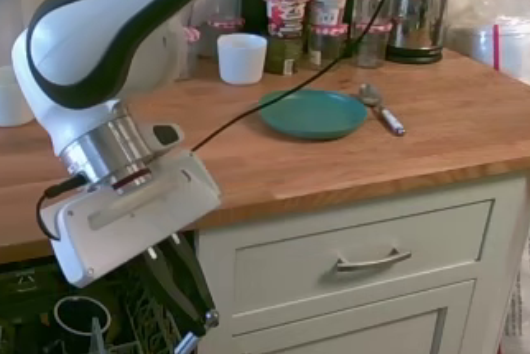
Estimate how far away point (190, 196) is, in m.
0.69
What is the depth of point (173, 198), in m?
0.68
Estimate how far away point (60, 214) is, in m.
0.60
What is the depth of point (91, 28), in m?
0.53
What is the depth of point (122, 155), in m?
0.64
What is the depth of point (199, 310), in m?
0.64
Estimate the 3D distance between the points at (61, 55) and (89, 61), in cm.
2.4
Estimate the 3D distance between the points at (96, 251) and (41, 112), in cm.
15.3
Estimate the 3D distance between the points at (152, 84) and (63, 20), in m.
0.12
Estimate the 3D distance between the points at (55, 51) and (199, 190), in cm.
24.5
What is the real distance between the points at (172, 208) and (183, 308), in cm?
10.0
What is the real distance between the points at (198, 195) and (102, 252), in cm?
13.9
